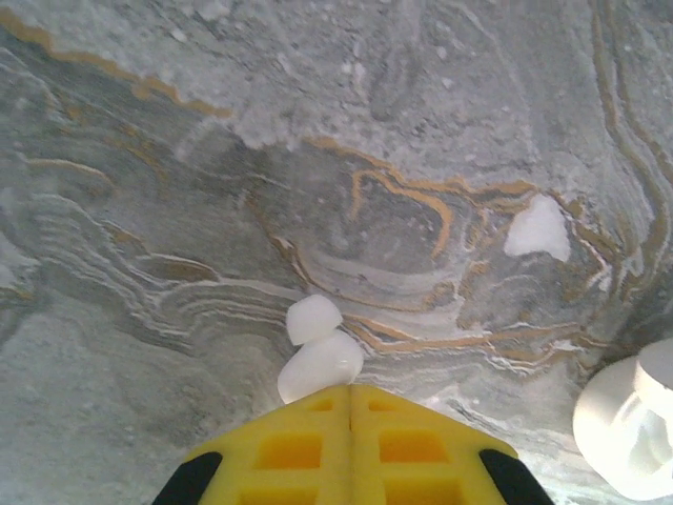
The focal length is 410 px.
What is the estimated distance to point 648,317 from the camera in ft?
0.42

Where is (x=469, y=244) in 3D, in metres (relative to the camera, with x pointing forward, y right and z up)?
(0.109, 0.034, 0.002)

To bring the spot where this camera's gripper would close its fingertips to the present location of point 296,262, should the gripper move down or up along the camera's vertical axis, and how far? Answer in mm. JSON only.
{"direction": "up", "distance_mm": 33}

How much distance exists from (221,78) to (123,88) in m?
0.02

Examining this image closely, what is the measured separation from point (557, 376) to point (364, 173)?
86mm

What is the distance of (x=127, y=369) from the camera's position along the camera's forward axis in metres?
0.09

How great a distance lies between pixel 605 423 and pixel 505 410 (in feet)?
0.09

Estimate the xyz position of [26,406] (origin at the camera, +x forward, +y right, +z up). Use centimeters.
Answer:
(9.1, -7.0, -3.4)

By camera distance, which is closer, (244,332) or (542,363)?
(244,332)

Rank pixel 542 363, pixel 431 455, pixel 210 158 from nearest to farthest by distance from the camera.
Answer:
pixel 431 455, pixel 210 158, pixel 542 363

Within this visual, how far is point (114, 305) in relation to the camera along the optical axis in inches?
3.59

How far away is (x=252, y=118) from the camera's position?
0.09 m

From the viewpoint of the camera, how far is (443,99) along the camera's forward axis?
0.10 m

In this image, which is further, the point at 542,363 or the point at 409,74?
the point at 542,363

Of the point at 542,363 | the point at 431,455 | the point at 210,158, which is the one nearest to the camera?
the point at 431,455

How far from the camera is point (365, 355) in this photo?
108 mm

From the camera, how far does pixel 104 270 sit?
0.293 ft

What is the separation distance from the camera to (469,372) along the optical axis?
0.12 m

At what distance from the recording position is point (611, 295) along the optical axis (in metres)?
0.12

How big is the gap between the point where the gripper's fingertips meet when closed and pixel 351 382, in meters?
0.01

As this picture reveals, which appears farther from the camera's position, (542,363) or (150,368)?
(542,363)

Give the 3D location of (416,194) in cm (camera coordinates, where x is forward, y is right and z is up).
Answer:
(10.3, 1.9, 1.5)

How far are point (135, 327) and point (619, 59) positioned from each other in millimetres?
141

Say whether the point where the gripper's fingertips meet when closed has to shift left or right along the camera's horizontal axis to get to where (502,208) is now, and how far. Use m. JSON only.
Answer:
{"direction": "right", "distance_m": 0.041}

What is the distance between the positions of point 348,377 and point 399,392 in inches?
0.77

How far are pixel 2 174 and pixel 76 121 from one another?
0.058 feet

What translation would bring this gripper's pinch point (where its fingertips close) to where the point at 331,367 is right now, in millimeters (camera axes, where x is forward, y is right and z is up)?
(6, -4, 8)
